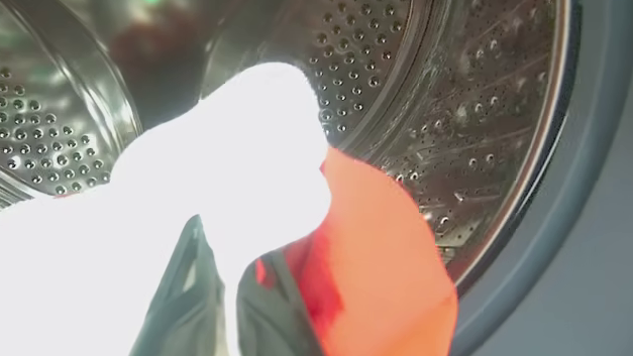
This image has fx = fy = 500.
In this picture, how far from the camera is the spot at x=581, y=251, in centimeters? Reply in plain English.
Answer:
The z-distance from the camera to the spot at x=581, y=251 is 14 cm.
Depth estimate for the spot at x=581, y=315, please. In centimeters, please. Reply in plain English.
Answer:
Relative to the camera, the spot at x=581, y=315 sits at a depth of 14 cm.
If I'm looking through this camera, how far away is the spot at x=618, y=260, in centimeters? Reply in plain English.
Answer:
The distance between the lens and the spot at x=618, y=260 is 13 cm.
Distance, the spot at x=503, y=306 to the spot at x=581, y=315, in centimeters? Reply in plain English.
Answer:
From the spot at x=503, y=306 to the spot at x=581, y=315 it is 2 cm.
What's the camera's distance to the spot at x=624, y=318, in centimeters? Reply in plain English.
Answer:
The distance between the lens and the spot at x=624, y=318 is 13 cm.
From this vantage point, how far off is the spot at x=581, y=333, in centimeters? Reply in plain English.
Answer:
In this image, the depth of the spot at x=581, y=333 is roughly 14 cm.
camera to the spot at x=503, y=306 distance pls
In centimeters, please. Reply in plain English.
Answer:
The distance between the lens and the spot at x=503, y=306 is 16 cm.
